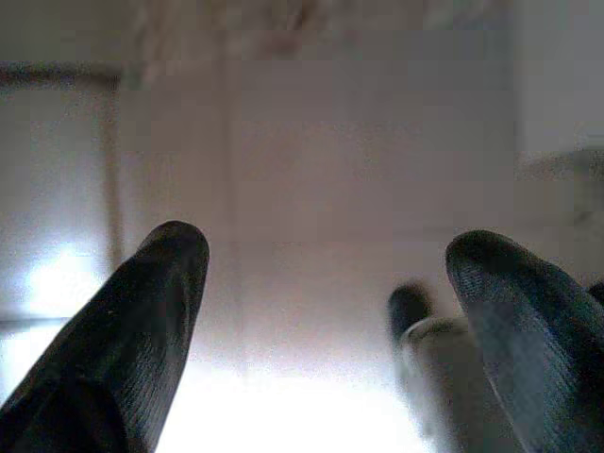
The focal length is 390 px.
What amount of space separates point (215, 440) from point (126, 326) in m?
0.709

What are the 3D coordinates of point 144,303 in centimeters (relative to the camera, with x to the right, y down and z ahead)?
(-2.8, 1.4, 6.5)

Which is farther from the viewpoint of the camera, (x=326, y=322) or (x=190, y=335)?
(x=326, y=322)

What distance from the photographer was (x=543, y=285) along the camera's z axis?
0.230 feet

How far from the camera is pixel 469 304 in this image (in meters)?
0.091

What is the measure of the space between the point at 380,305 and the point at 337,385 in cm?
15.5

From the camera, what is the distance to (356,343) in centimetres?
63.6

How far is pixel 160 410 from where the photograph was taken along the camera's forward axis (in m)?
0.071

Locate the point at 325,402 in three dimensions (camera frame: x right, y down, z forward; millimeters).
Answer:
(31, 307, 641)

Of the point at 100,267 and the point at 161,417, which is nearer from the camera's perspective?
the point at 161,417

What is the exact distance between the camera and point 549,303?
0.066 meters

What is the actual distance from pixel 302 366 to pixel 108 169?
0.481 m

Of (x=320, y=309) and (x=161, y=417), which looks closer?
(x=161, y=417)

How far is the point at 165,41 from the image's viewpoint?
662mm

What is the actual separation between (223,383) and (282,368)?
107 millimetres

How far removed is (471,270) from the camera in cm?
8.9

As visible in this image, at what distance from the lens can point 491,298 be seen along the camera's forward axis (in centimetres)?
8.1

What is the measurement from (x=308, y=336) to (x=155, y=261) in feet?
1.954

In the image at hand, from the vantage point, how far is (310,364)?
642 millimetres

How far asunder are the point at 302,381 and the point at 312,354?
0.051m

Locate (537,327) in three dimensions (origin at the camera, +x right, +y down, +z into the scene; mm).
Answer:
(40, 18, 65)
